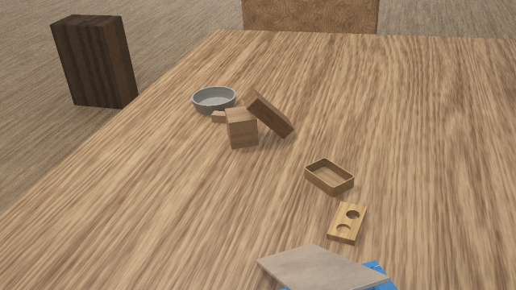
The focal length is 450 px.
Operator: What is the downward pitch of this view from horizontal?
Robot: Around 32°
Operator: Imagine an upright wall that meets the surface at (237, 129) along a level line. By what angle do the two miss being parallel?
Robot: Around 0°
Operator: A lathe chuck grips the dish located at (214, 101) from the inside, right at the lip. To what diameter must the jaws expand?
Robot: Around 3 inches
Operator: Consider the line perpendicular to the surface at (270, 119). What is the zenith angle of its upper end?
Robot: Around 90°
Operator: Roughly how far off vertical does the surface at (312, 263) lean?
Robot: Around 56°
